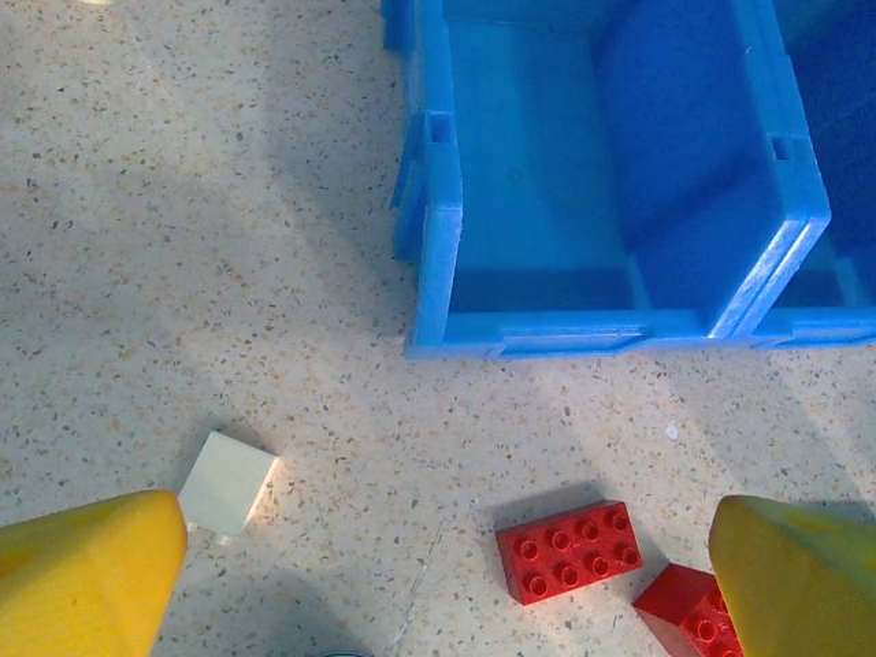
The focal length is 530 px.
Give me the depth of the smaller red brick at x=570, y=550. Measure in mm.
251 millimetres

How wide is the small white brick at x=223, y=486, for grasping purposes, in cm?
3 centimetres

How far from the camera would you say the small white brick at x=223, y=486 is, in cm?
23 centimetres

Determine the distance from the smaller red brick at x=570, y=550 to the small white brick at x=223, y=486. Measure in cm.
16 centimetres

